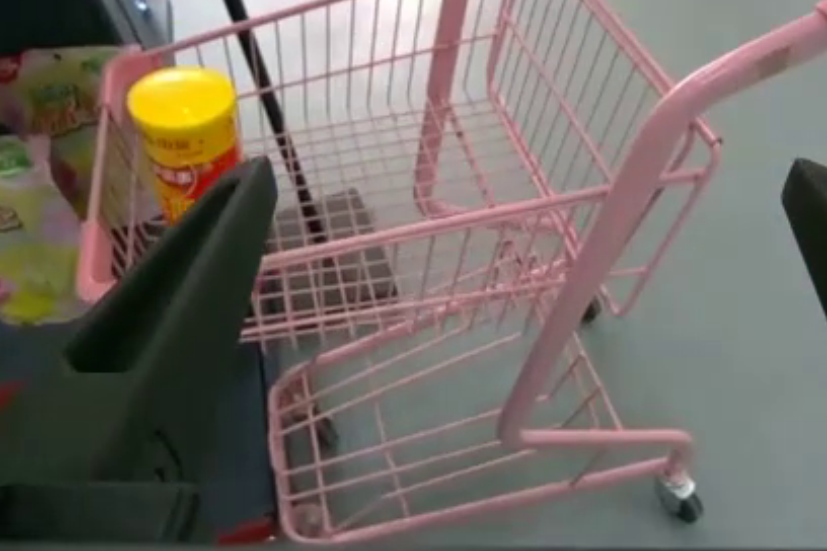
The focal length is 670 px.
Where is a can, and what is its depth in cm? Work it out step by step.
Location: (179, 138)
Edge pixels: (144, 154), (236, 122)
Span in pixels = sqrt((236 - 144)^2 + (154 - 122)^2) = 97 px
True span: about 6.3 cm
Distance from the camera = focal length * true span / span in pixels = 670 * 6.3 / 97 = 43.5 cm
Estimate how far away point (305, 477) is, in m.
1.010
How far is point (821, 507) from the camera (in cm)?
106.9
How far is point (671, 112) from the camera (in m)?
0.405
